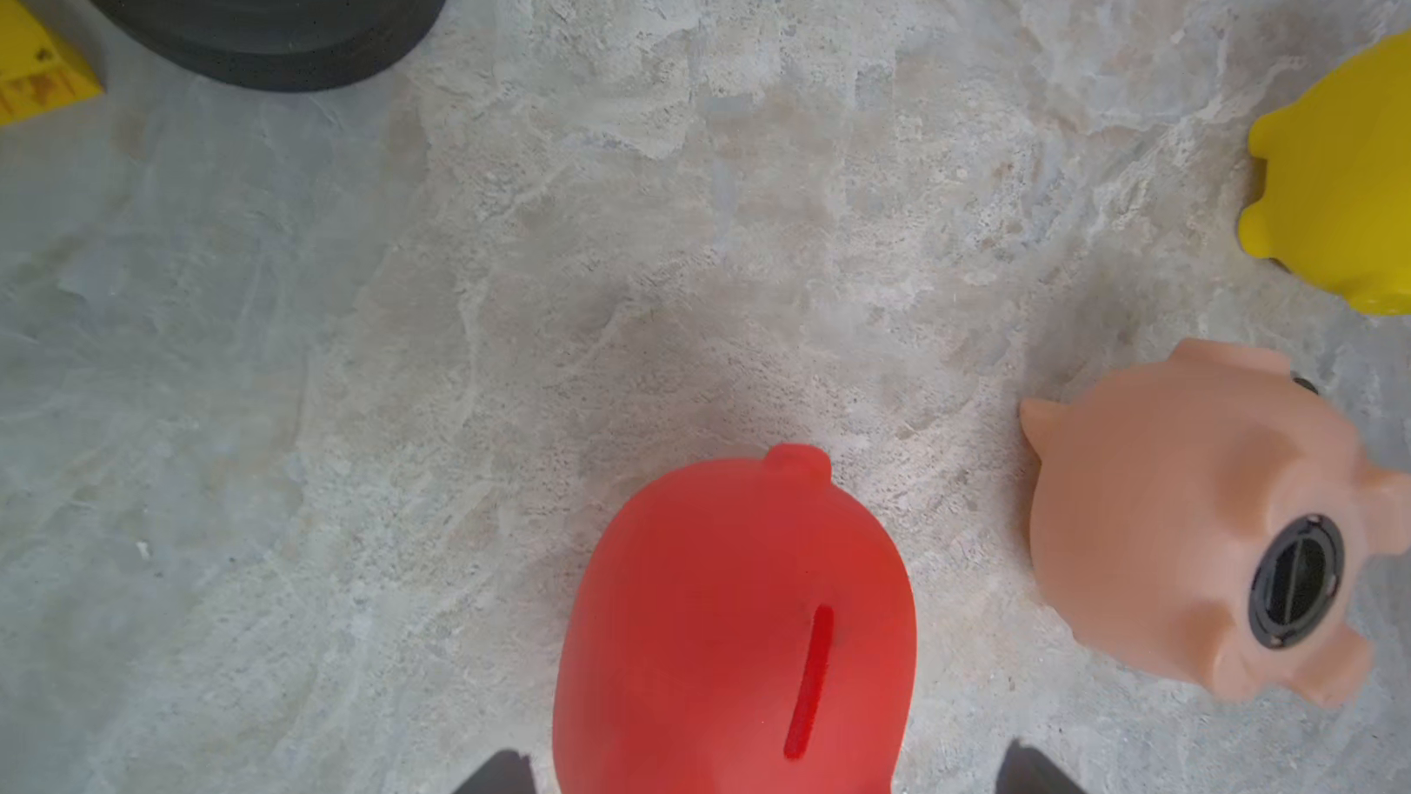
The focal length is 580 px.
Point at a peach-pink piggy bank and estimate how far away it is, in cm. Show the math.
Location: (1216, 506)
Edge pixels: (1148, 671), (1263, 349)
Size in the image = sqrt((1263 - 1148)^2 + (671 - 349)^2) = 342 px
Actual size ≈ 11.2 cm
Depth = focal length * actual size / size in the image = 580 * 11.2 / 342 = 19.0 cm
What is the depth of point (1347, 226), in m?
0.265
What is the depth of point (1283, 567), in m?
0.186
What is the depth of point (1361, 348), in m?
0.332
